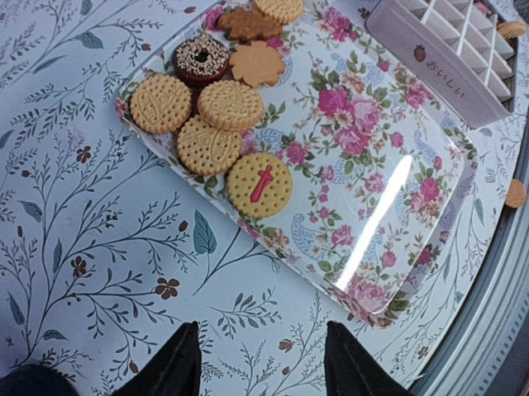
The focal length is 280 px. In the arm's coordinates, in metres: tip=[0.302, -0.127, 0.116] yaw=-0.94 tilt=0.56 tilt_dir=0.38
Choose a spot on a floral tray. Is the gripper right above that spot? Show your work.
Floral tray: at (378, 161)
Where the gripper would land: (239, 277)
Offset right in the image ≈ 0.119 m
Offset up in the image ≈ 0.093 m
Image right, in the arm's axes = (cos(yaw), sin(yaw)) = (cos(-0.94), sin(-0.94)) = (0.590, -0.808)
Image up, in the arm's axes = (-sin(yaw), cos(yaw)) = (0.808, 0.590)
Move = offset right × image right + offset up × image up = 0.119 × (0.590, -0.808) + 0.093 × (0.808, 0.590) = (0.145, -0.041) m
Target = tip + move = (0.302, -0.127) + (0.145, -0.041) = (0.447, -0.168) m
Length of the move = √(0.145² + (-0.041)²) = 0.151 m
Lined up (within 0.02 m)? 0.151 ≥ 0.02, so no
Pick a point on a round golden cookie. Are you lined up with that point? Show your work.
Round golden cookie: at (160, 102)
Where the gripper would land: (239, 277)
Offset right in the image ≈ -0.062 m
Offset up in the image ≈ 0.130 m
Image right, in the arm's axes = (cos(yaw), sin(yaw)) = (cos(-0.94), sin(-0.94)) = (0.590, -0.808)
Image up, in the arm's axes = (-sin(yaw), cos(yaw)) = (0.808, 0.590)
Move = offset right × image right + offset up × image up = -0.062 × (0.590, -0.808) + 0.130 × (0.808, 0.590) = (0.068, 0.127) m
Target = tip + move = (0.302, -0.127) + (0.068, 0.127) = (0.370, 0.000) m
Length of the move = √(0.068² + 0.127²) = 0.144 m
Lined up (within 0.02 m)? 0.144 ≥ 0.02, so no
